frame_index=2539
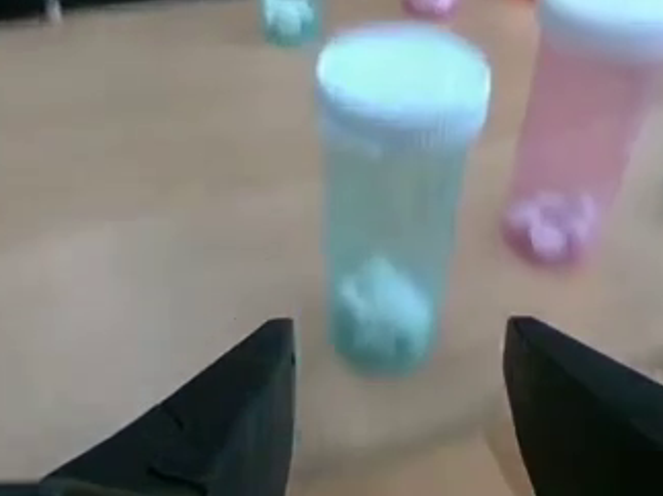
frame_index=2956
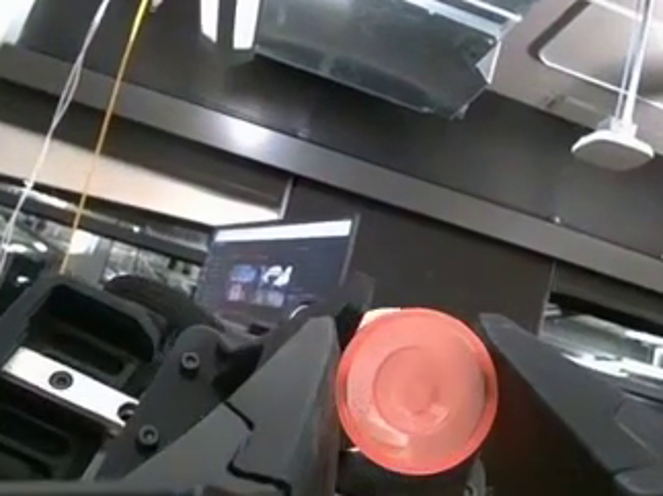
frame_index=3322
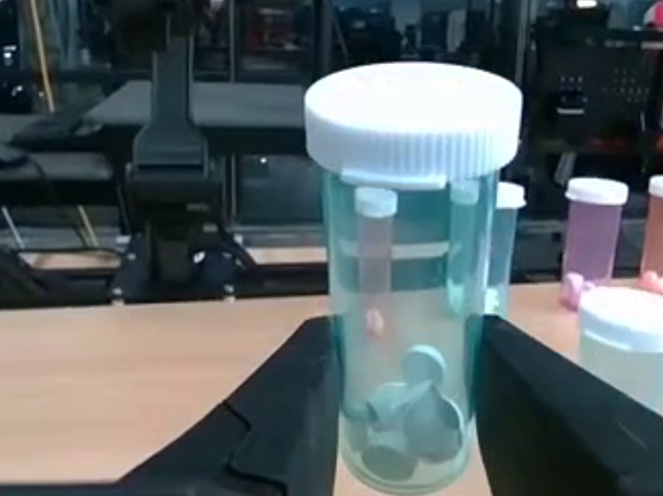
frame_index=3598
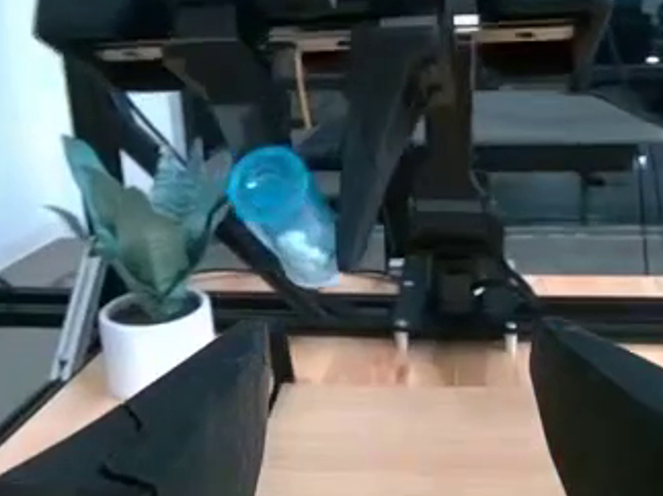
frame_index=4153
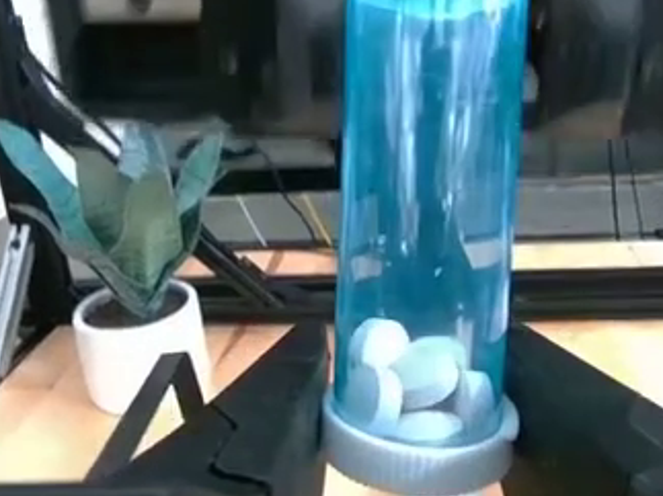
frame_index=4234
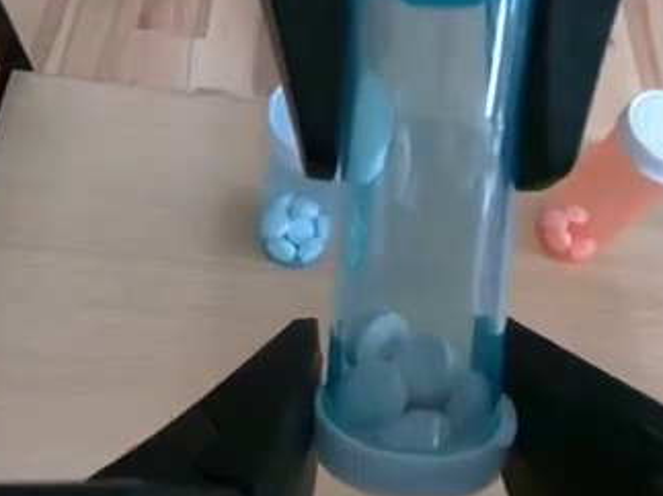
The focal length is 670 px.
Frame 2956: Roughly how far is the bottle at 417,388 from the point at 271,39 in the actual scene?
319.4 centimeters
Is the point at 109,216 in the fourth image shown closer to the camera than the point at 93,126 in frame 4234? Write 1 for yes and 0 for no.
0
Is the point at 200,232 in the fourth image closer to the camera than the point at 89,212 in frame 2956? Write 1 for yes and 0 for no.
1
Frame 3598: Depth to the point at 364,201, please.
20.6 centimeters
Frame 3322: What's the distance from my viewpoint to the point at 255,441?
6.6 centimeters
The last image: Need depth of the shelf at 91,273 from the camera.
19.1 centimeters
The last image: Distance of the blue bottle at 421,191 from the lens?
8.1 centimeters
